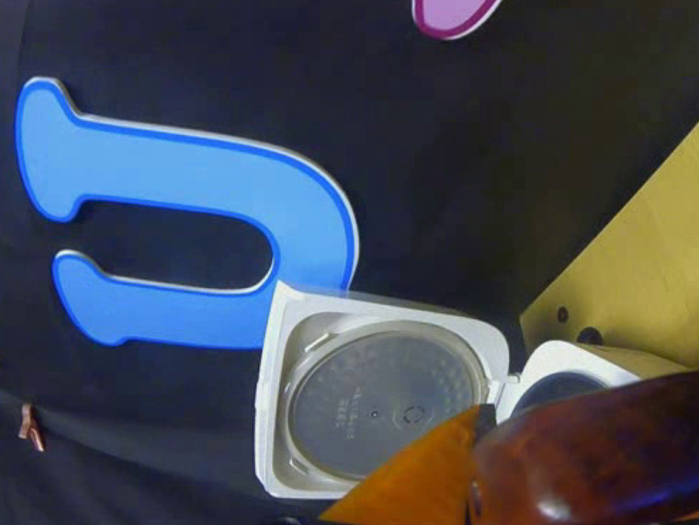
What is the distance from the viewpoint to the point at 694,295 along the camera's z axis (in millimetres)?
379

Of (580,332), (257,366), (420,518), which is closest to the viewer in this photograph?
(420,518)

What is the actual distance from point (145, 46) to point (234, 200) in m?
0.144

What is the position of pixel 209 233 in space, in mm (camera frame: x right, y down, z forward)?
(-113, -22, 351)

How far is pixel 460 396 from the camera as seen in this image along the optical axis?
0.416m

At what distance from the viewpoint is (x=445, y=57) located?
0.889ft

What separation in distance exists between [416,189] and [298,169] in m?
0.103

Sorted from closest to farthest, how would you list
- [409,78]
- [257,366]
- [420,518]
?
[420,518], [409,78], [257,366]

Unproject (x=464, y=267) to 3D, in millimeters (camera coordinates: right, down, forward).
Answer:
(121, 7, 470)

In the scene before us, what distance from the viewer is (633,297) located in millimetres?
463

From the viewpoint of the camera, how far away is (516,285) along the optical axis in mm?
536

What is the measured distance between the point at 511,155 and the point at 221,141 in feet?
0.769

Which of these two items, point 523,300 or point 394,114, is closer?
point 394,114

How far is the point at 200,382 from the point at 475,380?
0.903 feet

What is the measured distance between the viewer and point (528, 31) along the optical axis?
0.255m

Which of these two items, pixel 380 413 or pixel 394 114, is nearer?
pixel 394 114

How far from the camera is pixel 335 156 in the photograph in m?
0.328

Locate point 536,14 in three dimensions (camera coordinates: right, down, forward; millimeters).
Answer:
(114, -190, 244)

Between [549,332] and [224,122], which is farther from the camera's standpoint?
[549,332]

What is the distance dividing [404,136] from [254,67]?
127mm

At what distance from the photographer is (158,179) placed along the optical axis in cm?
30.8

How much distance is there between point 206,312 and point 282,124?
0.651ft

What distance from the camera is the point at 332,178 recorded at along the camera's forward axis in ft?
1.112
